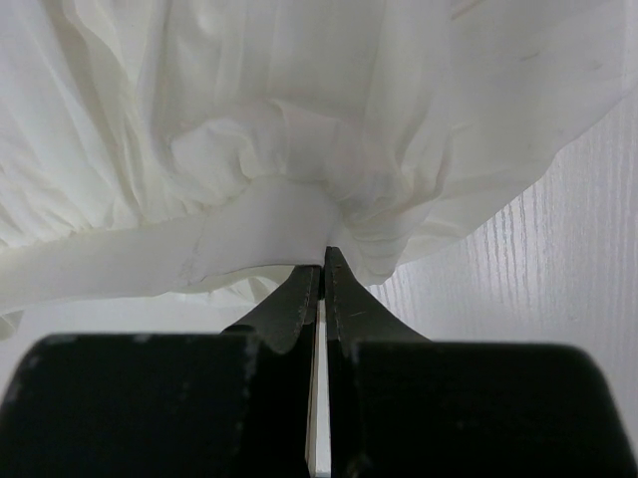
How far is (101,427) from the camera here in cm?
3.1

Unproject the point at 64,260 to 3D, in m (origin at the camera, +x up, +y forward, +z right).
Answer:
(-0.010, 0.198, -0.133)

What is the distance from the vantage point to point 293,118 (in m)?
0.170

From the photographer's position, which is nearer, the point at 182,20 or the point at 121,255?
the point at 182,20

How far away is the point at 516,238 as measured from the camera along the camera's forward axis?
0.208m

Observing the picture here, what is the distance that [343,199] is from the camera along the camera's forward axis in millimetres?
176

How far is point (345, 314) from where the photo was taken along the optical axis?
0.085 meters

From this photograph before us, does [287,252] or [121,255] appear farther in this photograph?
[121,255]

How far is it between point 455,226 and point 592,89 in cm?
8.6

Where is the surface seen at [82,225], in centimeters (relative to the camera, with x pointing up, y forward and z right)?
(0.8, 20.0, -12.5)

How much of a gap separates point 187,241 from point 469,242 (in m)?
0.148

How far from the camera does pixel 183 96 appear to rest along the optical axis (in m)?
0.174

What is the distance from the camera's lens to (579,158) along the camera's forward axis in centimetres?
19.0

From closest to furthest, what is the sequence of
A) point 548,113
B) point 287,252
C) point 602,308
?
point 287,252
point 548,113
point 602,308

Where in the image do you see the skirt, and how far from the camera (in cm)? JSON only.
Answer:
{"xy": [300, 119], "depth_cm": 17.0}

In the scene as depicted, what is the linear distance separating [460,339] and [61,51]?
0.250 meters

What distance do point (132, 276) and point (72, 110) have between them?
3.19 inches

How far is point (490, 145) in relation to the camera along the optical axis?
0.186m
